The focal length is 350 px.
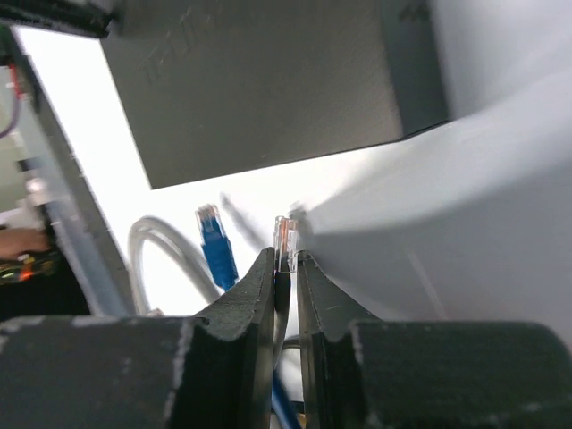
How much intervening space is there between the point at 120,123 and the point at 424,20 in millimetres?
253

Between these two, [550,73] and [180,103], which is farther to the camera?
[180,103]

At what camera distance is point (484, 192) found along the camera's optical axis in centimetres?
8.6

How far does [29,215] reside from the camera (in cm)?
114.9

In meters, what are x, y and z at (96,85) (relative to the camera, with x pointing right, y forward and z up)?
(-0.158, 0.283, 0.108)

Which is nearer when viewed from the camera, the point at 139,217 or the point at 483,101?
the point at 483,101

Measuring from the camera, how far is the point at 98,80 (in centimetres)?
27.6

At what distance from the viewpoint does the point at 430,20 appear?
8.0cm

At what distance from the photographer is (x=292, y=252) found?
0.141m

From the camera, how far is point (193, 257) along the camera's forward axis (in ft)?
0.799

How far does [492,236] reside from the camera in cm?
8.8

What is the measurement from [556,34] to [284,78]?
0.192ft

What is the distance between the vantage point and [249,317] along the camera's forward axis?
0.079 meters

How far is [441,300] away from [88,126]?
14.44 inches

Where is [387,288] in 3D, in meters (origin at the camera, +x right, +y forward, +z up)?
(0.033, 0.120, -0.024)

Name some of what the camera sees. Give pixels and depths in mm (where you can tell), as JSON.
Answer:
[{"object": "switch", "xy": [269, 80], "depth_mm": 97}, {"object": "clear plug", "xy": [284, 244]}]

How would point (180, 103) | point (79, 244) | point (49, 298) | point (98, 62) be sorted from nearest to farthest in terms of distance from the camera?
point (180, 103) < point (98, 62) < point (79, 244) < point (49, 298)

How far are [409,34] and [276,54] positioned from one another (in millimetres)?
34
